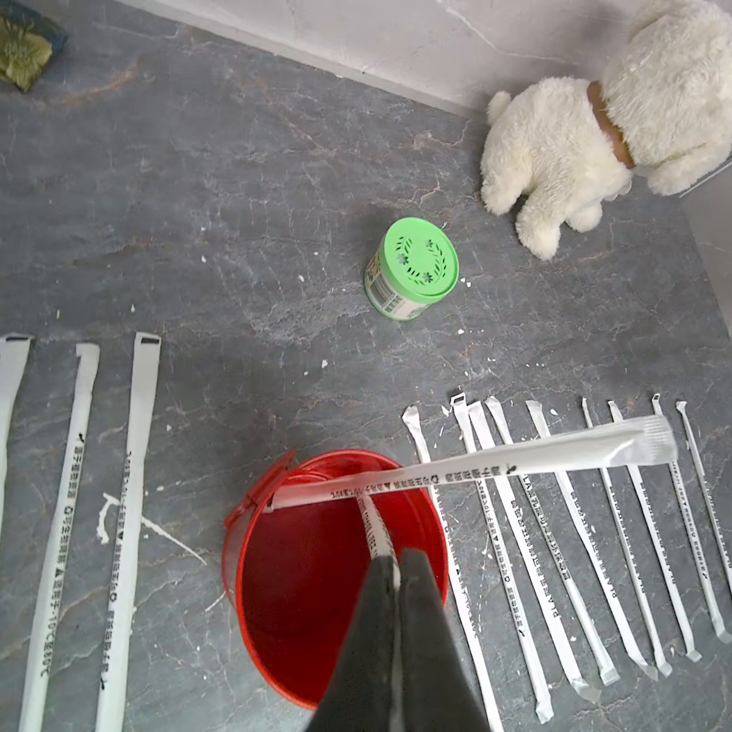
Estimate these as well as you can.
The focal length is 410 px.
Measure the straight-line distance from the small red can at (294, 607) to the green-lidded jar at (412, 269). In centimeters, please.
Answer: 22.9 centimeters
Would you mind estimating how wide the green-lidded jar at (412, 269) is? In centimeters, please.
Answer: 6.6 centimeters
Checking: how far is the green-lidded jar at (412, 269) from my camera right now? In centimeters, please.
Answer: 32.1 centimeters
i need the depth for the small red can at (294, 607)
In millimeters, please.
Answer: 248 millimeters
